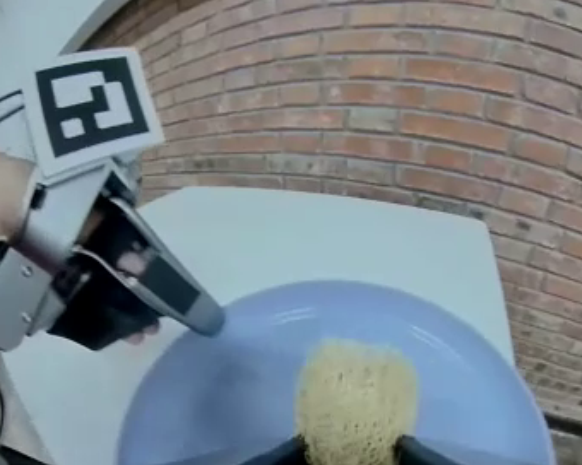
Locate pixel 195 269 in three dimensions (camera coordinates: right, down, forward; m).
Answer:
(-0.134, 0.047, 0.366)

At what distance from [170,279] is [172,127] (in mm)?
972

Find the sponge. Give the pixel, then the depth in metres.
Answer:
(353,385), 0.081 metres

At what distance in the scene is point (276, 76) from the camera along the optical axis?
0.680m

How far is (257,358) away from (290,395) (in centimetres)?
4.3

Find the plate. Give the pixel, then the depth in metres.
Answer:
(202, 397), 0.160 metres

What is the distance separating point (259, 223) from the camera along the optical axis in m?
0.487

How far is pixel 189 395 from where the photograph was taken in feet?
0.515

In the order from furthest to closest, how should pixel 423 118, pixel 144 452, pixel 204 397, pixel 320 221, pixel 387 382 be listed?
1. pixel 423 118
2. pixel 320 221
3. pixel 204 397
4. pixel 144 452
5. pixel 387 382

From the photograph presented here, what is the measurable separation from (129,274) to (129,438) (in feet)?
0.319

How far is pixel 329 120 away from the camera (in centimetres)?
64.8

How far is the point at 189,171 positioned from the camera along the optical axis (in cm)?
99.6

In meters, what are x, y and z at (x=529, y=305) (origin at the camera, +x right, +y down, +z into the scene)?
(0.623, 0.152, 0.481)

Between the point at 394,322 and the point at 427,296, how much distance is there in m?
0.087

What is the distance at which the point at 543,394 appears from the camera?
19.38 inches

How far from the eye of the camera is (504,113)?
0.423 m

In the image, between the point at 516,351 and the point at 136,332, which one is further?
the point at 516,351

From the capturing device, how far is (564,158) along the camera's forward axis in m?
0.368

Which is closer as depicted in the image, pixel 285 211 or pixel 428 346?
pixel 428 346
